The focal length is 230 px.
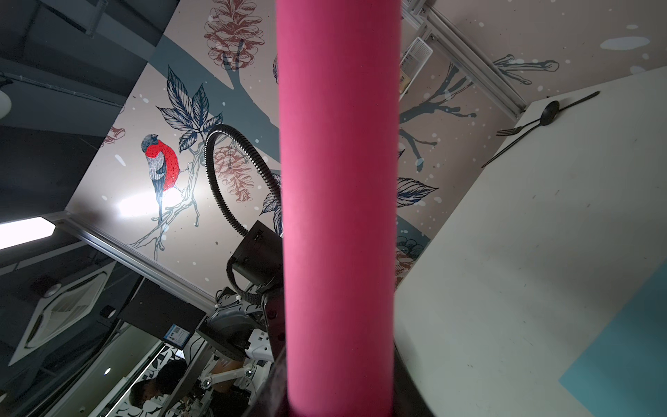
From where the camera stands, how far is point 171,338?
820mm

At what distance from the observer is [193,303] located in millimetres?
744

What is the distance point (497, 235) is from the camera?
1.666 ft

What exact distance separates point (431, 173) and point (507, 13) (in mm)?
396

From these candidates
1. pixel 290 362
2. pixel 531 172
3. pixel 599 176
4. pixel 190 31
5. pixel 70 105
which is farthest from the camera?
pixel 70 105

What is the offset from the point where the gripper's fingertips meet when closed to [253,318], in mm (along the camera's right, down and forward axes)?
(-133, 113, 273)

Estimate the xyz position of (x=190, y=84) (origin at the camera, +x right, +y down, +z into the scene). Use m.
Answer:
(-0.414, -0.326, 0.672)

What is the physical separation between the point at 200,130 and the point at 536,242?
0.852 m

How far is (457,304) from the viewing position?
501 millimetres

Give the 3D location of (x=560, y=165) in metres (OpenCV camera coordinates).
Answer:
(0.455, -0.075, 0.471)

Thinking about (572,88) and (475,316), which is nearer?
(475,316)

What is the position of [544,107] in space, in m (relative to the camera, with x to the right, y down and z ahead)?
(0.538, -0.235, 0.600)

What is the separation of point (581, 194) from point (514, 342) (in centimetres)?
26.7

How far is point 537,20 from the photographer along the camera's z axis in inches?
20.06

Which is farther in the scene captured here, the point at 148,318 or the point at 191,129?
the point at 148,318

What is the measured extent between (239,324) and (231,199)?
426 millimetres

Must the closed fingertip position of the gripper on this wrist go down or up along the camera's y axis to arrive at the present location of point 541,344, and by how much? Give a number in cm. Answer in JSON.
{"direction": "down", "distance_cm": 13.6}

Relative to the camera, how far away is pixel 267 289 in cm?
27.6

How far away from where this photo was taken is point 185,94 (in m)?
0.675

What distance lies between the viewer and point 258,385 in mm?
1244

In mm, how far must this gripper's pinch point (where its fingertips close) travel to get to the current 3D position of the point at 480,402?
417

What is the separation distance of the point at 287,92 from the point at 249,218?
73.7 cm

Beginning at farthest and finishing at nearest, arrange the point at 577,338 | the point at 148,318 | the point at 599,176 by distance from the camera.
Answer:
1. the point at 148,318
2. the point at 599,176
3. the point at 577,338

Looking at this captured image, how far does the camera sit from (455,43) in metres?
0.669

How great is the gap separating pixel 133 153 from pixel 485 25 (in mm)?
1017

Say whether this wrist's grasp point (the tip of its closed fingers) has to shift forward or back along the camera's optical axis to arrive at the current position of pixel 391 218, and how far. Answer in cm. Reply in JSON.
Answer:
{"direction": "back", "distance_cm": 2.8}
